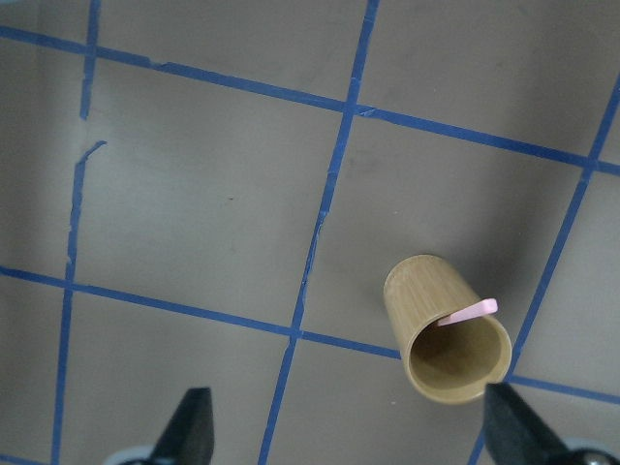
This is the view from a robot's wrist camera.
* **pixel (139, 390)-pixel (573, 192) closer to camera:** Pixel (573, 192).
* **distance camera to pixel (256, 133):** 43 centimeters.
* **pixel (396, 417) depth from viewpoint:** 51 centimeters.
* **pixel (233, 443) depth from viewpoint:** 52 centimeters.
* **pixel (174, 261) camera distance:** 46 centimeters.
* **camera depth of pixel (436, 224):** 45 centimeters.
